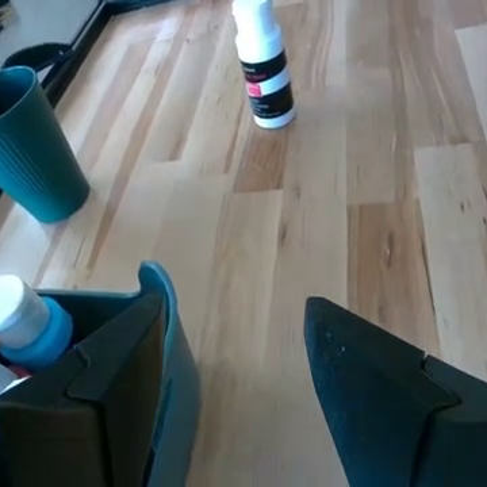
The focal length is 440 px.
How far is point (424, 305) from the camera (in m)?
0.23
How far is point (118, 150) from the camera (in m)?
0.41
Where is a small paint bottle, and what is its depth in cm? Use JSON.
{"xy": [19, 317], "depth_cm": 18.5}
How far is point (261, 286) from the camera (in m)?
0.27
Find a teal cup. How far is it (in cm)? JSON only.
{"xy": [15, 148], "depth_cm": 30.8}
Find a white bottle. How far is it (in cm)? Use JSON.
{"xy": [259, 48], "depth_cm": 30.9}
